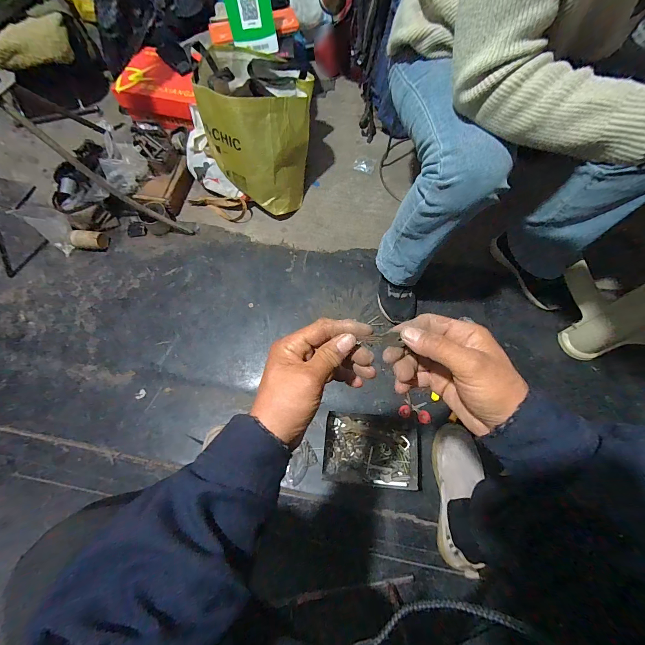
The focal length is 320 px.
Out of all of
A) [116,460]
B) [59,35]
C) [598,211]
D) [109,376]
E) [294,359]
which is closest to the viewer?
[294,359]

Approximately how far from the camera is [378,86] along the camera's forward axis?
0.84 m

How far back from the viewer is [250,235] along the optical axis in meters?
0.84

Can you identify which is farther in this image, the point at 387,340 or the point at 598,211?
the point at 598,211

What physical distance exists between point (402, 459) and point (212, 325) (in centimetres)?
51.5

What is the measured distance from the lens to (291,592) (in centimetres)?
55.8

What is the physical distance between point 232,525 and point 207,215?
0.81 meters

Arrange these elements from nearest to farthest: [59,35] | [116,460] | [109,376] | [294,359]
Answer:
1. [294,359]
2. [116,460]
3. [109,376]
4. [59,35]

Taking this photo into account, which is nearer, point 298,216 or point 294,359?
point 294,359

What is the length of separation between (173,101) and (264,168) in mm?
372

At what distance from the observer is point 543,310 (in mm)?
748

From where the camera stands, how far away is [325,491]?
25.40 inches

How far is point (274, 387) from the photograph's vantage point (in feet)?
0.87

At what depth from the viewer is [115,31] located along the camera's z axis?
0.89 meters

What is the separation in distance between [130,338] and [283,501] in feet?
1.64

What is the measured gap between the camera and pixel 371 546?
0.60 m

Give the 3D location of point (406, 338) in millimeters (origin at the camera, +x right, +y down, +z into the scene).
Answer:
(73, 13, 275)

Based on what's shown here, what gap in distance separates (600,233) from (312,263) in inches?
23.56

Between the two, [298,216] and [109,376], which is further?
[298,216]

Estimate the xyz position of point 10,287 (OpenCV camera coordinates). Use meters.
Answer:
(-0.750, -0.083, 0.761)

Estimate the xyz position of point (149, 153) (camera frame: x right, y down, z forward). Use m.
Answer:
(-0.439, -0.428, 0.803)

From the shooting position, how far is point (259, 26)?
73.5 centimetres

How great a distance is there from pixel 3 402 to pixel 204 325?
0.42 metres
